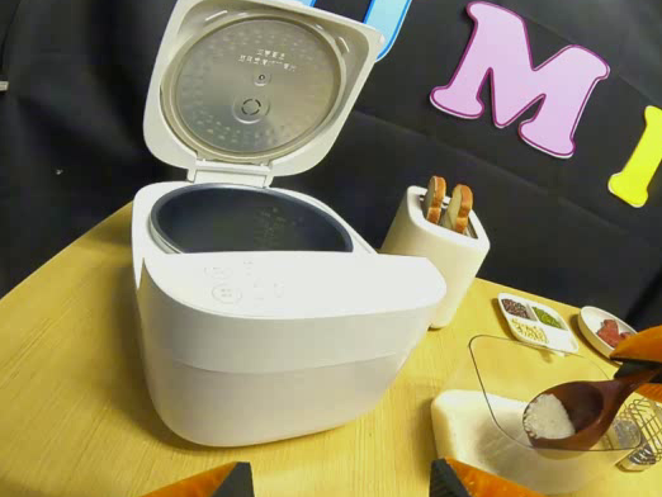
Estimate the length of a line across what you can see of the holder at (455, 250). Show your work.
Real size ≈ 13.8 cm
Edges: (385, 239), (474, 278)
Size in pixels = √((474 - 385)² + (278 - 239)²) = 97 px
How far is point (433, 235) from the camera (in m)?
0.51
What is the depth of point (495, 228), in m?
0.84
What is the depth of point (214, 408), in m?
0.28
